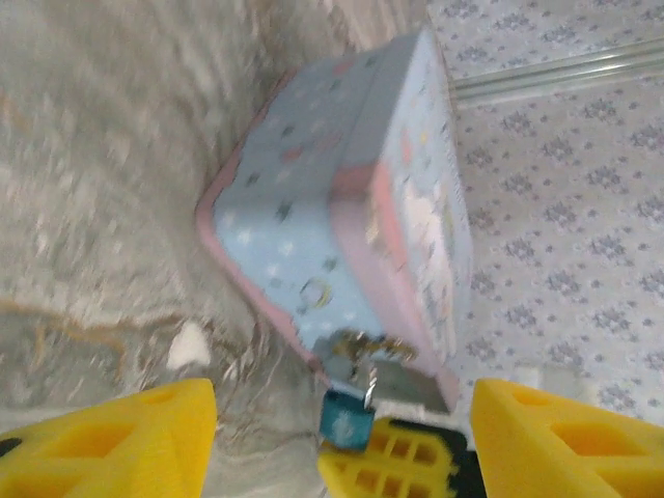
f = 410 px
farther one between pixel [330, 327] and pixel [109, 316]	pixel [330, 327]
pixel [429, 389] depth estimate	0.184 meters
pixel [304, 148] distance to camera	0.152 meters
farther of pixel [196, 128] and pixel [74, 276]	pixel [196, 128]
